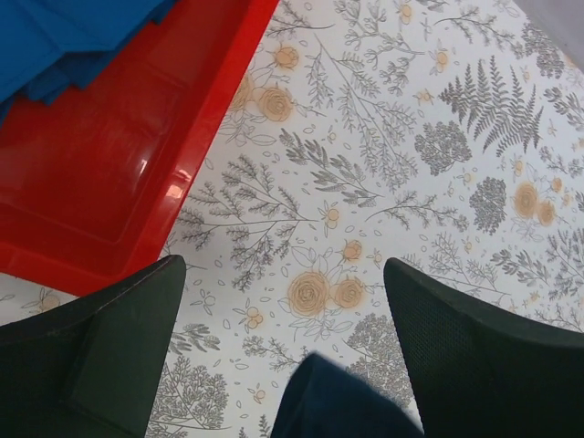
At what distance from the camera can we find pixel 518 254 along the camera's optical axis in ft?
1.342

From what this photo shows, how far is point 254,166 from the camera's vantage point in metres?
0.282

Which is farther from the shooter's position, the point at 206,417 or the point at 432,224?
the point at 432,224

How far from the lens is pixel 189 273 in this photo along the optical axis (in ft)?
0.883

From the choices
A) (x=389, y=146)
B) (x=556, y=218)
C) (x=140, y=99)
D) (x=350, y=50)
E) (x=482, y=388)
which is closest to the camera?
(x=482, y=388)

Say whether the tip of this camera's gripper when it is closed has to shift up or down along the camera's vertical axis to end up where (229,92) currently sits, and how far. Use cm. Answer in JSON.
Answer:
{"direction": "up", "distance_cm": 8.8}

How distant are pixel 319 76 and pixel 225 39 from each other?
0.352 feet

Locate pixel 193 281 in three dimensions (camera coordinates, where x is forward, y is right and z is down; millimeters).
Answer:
(271, -69, 45)

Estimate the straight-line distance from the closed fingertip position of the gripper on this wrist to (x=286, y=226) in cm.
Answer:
14.8

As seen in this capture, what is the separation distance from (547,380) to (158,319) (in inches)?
4.24

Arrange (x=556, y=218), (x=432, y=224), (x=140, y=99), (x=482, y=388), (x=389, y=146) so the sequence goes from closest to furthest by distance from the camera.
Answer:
(x=482, y=388) → (x=140, y=99) → (x=389, y=146) → (x=432, y=224) → (x=556, y=218)

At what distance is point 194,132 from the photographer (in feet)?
0.616

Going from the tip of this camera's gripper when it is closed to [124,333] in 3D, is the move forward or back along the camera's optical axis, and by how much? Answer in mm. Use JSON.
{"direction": "back", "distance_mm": 53}

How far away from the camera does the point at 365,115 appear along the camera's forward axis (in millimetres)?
318

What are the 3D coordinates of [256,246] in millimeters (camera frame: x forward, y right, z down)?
(288, -22, 20)

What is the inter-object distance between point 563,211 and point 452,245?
0.187 m

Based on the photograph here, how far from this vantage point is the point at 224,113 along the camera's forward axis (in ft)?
0.635

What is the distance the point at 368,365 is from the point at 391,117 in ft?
0.767

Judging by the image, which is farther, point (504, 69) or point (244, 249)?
point (504, 69)

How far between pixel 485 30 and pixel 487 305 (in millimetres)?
382

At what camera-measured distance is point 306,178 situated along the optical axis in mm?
300

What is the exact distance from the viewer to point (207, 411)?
28.2cm

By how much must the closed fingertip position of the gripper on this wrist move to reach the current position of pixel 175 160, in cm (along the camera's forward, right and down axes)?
(3.7, -5.6, -5.0)

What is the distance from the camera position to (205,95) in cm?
19.0

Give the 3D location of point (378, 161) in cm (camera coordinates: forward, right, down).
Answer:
(32.6, 8.5, -5.5)

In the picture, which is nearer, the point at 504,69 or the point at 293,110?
the point at 293,110

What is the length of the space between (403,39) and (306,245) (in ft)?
0.692
